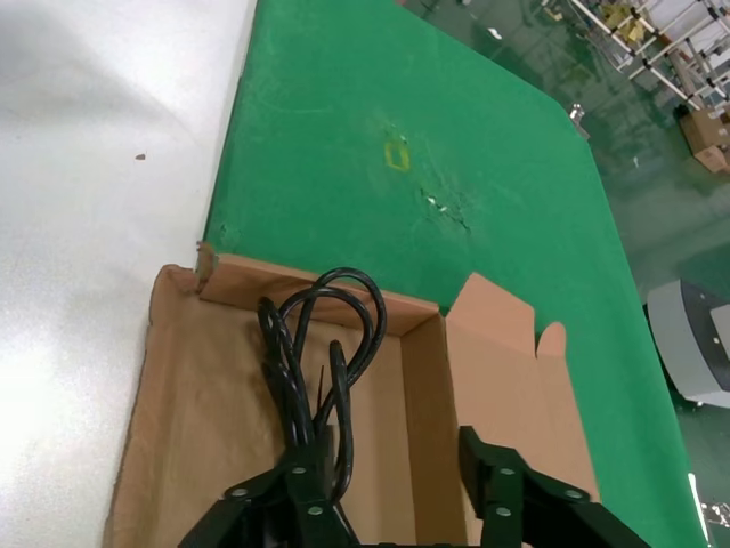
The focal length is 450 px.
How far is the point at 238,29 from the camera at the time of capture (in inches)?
17.90

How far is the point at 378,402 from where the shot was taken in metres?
0.349

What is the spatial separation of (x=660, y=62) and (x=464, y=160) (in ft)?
16.841

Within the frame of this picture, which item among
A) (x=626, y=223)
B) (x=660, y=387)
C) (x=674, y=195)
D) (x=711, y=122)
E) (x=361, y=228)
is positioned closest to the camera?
(x=361, y=228)

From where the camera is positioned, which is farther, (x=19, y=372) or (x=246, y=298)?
(x=246, y=298)

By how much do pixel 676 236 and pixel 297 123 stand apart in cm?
340.5

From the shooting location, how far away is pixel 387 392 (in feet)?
1.170

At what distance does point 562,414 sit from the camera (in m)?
0.456

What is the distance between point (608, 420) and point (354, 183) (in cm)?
38.4

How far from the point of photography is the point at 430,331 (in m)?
0.357

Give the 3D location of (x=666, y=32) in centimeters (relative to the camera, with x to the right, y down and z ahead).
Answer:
(271.9, -221.8, 401.3)

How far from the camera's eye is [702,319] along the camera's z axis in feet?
6.292

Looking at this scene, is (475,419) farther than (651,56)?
No

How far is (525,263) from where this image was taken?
538mm

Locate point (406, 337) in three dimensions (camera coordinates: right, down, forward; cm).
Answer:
(3.3, 5.1, 37.9)

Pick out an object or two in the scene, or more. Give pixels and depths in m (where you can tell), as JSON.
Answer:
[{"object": "cord", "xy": [321, 344]}, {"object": "cardboard", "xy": [188, 400], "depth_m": 0.275}]

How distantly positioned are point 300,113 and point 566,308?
0.383 meters

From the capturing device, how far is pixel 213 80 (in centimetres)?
40.7
